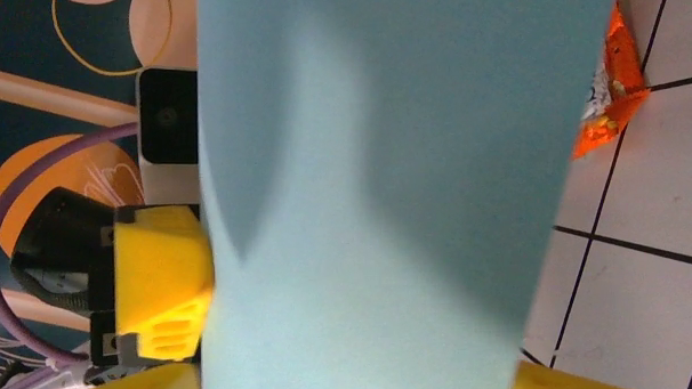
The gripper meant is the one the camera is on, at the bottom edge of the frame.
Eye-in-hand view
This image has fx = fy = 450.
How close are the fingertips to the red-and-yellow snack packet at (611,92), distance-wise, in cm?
around 30.0 centimeters
